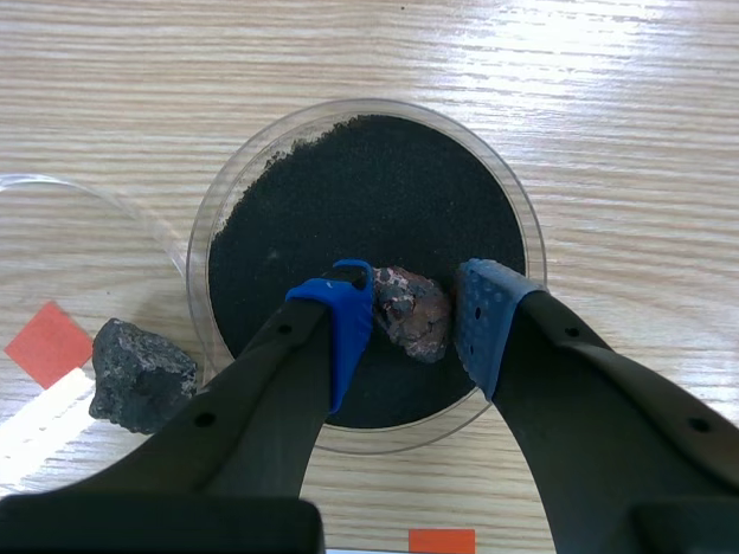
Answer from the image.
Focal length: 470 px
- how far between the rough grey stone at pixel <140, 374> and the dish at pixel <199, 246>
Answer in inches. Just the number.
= 1.5
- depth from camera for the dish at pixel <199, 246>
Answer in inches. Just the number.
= 5.2
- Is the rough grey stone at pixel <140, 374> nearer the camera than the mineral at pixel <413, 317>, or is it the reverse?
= rough grey stone
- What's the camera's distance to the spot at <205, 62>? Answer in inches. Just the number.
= 5.1
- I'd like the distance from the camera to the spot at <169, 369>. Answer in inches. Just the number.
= 4.9
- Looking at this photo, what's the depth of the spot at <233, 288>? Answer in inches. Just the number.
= 5.2
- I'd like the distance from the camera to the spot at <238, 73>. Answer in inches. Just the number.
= 5.1
